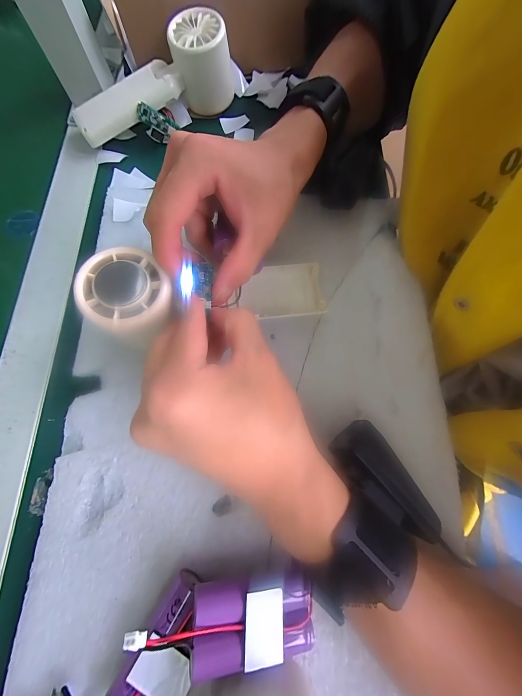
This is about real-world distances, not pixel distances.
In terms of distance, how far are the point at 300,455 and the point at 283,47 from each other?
0.433 meters

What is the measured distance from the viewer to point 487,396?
20.6 cm

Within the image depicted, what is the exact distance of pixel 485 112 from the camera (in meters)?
0.169

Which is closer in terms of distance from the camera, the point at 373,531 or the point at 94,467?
the point at 373,531

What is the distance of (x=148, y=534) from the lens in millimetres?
166

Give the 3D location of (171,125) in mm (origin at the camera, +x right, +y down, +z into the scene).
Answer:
(-91, -229, 259)

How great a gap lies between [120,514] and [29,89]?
61.8cm

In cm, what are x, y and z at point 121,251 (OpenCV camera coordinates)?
(-8.9, -6.2, 16.1)

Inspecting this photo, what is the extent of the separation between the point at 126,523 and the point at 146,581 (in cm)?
3.6

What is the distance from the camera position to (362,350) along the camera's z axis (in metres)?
0.205

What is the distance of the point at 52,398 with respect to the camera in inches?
7.69

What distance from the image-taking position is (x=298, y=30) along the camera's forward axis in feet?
0.914

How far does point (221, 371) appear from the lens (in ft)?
0.384

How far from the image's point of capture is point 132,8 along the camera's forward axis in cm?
23.4

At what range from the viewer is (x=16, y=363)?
0.200 meters

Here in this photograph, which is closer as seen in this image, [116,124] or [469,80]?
[469,80]

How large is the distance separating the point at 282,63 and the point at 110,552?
20.10 inches

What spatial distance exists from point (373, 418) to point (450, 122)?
0.217 metres

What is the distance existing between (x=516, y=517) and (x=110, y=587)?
0.897 feet

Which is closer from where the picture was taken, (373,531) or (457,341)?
(373,531)

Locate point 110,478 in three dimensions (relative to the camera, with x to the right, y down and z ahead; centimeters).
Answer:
(-10.3, 9.0, 17.3)

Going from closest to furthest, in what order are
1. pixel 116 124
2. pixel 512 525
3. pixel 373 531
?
pixel 373 531 < pixel 512 525 < pixel 116 124

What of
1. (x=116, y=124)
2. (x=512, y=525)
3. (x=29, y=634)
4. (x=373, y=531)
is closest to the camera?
(x=373, y=531)
